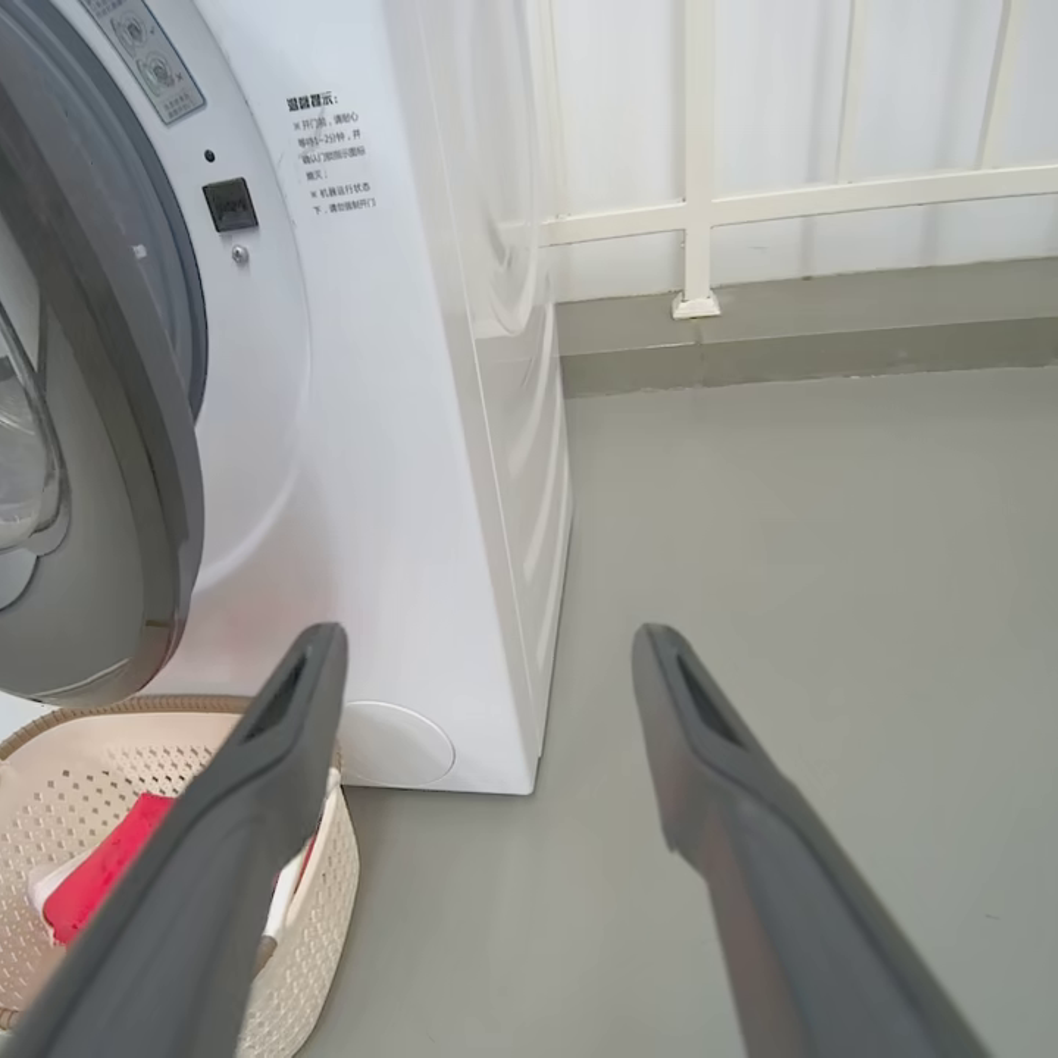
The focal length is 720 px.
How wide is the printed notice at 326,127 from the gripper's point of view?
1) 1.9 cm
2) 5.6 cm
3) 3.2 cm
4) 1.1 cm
3)
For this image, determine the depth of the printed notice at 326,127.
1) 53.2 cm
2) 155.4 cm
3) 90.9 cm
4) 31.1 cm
4)
